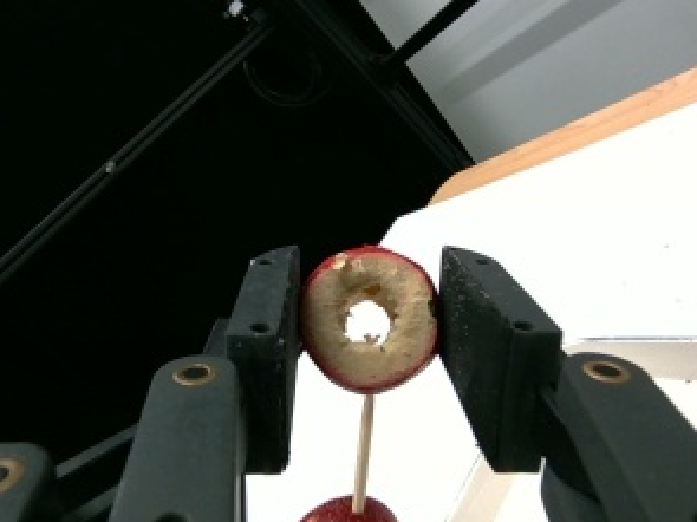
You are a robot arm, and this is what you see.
1. How far does the spot at (601, 343) lie from the point of view of this shot (centimetres)? Leave out the unit.
23.1
2. What depth does the camera see the spot at (329, 209) at (centimetres)? Leave out the unit.
136.4
3. Which of the two, the spot at (502, 509) or the spot at (72, 497), is further from the camera?
spot at (502, 509)
